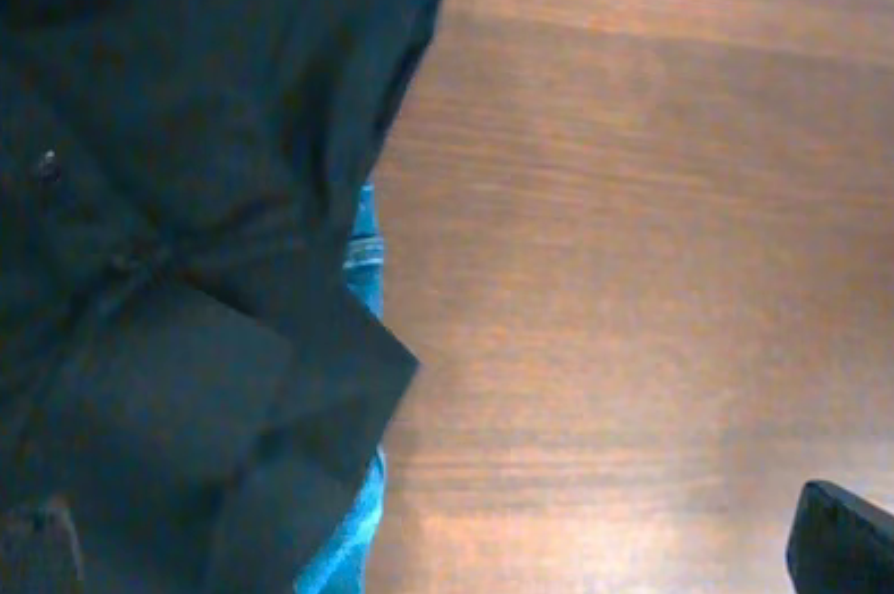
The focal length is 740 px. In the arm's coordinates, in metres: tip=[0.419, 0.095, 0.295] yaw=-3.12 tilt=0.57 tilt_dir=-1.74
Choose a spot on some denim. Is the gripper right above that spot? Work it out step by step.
Denim: pixel (330, 583)
Spot straight below the gripper: (376, 403)
Gap right in the picture ≈ -0.018 m
Gap up in the picture ≈ -0.088 m
Picture right, in the arm's axes = (cos(yaw), sin(yaw)) = (cos(-3.12), sin(-3.12)) = (-1.000, -0.022)
Picture up, in the arm's axes = (-sin(yaw), cos(yaw)) = (0.022, -1.000)
Move = gap right × picture right + gap up × picture up = -0.018 × (-1.000, -0.022) + (-0.088) × (0.022, -1.000) = (0.016, 0.088) m
Goal = tip + move = (0.419, 0.095) + (0.016, 0.088) = (0.435, 0.183) m
Distance to move = √(0.016² + 0.088²) = 0.089 m
Lined up (within 0.02 m)? 0.089 ≥ 0.02, so no
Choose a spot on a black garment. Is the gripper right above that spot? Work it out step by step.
Black garment: pixel (37, 309)
Spot straight below the gripper: (376, 403)
Gap right in the picture ≈ -0.106 m
Gap up in the picture ≈ 0.032 m
Picture right, in the arm's axes = (cos(yaw), sin(yaw)) = (cos(-3.12), sin(-3.12)) = (-1.000, -0.022)
Picture up, in the arm's axes = (-sin(yaw), cos(yaw)) = (0.022, -1.000)
Move = gap right × picture right + gap up × picture up = -0.106 × (-1.000, -0.022) + 0.032 × (0.022, -1.000) = (0.107, -0.030) m
Goal = tip + move = (0.419, 0.095) + (0.107, -0.030) = (0.526, 0.065) m
Distance to move = √(0.107² + (-0.030)²) = 0.111 m
Lined up (within 0.02 m)? 0.111 ≥ 0.02, so no
